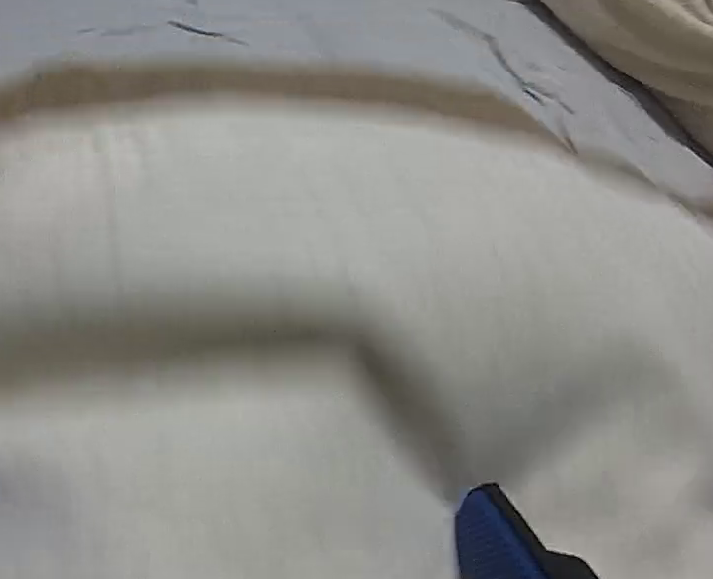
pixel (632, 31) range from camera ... 65.4 cm
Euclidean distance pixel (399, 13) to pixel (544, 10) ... 29.6 cm
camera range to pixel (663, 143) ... 63.1 cm
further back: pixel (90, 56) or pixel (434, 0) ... Pixel (434, 0)
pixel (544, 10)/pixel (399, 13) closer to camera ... Pixel (399, 13)
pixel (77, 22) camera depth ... 50.9 cm
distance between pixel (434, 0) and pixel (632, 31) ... 25.3 cm
